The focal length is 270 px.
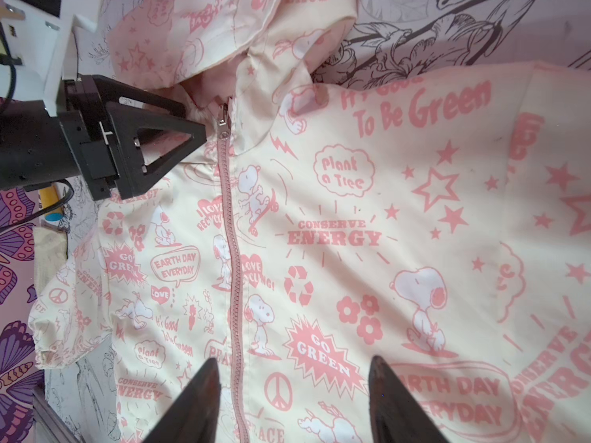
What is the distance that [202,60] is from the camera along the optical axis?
222 mm

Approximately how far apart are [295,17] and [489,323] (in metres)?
0.22

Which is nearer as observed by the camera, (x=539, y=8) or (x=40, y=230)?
(x=539, y=8)

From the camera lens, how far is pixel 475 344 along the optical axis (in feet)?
0.48

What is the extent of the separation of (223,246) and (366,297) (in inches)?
5.93

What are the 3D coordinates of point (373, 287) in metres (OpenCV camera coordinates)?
(0.051, 0.040, 0.175)

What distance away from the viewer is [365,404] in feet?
0.64

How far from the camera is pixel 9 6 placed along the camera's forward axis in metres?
0.16

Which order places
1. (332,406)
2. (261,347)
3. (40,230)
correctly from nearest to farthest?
(332,406)
(261,347)
(40,230)

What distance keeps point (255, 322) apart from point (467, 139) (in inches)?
8.23

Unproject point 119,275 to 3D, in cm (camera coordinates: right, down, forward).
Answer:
(-23.1, 6.6, 34.7)

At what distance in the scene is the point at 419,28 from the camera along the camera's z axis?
0.566ft

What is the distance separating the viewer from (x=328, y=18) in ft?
0.63

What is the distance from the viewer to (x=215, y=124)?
256 mm

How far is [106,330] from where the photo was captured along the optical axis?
1.338 feet

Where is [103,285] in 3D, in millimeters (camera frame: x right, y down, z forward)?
(-260, 81, 359)

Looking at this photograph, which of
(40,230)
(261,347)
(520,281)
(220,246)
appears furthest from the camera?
(40,230)

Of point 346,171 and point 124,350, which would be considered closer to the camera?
point 346,171

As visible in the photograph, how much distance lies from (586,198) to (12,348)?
0.95 m

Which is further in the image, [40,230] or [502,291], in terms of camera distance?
[40,230]

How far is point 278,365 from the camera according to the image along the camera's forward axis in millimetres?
236

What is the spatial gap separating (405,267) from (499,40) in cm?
13.2

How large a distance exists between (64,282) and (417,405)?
0.59 m
